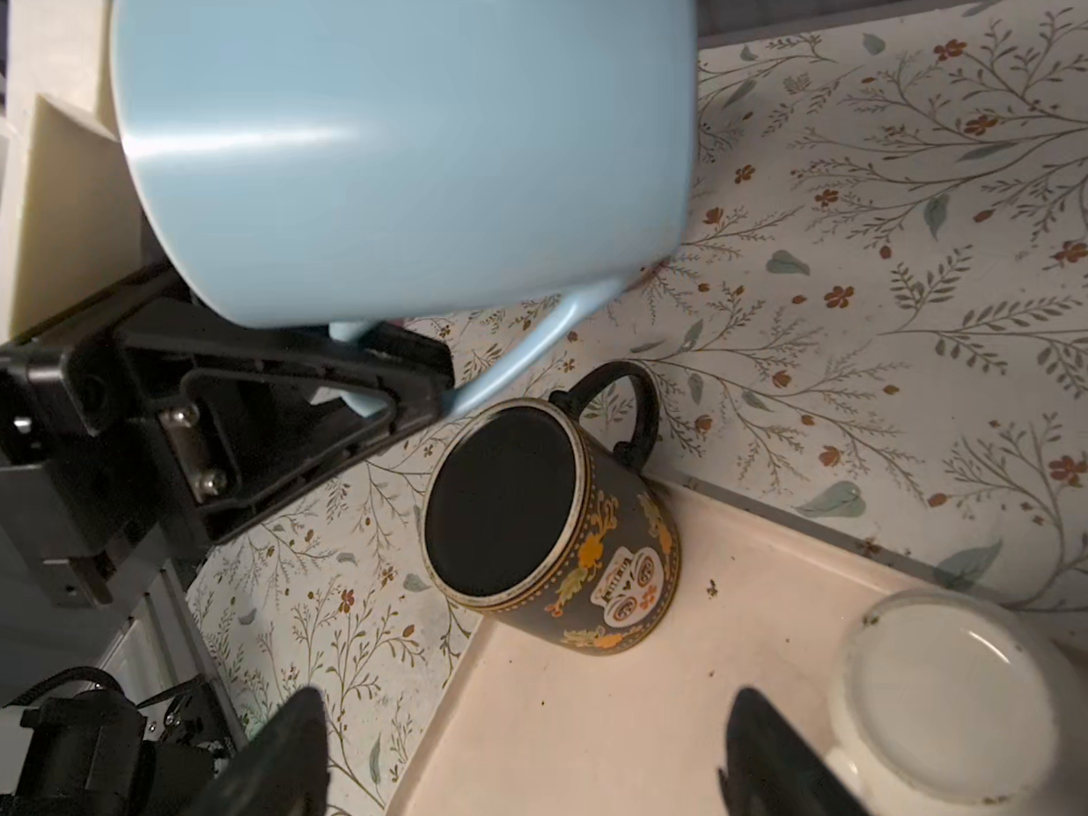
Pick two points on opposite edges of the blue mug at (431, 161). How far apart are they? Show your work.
Physical size ≈ 9.8 cm
Endpoints: (128, 161), (693, 161)
Apparent size = 693 - 128 = 565 px
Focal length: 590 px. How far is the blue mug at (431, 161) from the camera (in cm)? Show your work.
Distance from the camera = focal length * physical size / apparent size = 590 * 9.8 / 565 = 10.2 cm
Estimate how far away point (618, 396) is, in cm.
43.2
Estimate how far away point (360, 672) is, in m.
0.447
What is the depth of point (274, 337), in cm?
15.5
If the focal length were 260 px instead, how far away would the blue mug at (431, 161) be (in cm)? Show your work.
Distance from the camera = focal length * physical size / apparent size = 260 * 9.8 / 565 = 4.5 cm
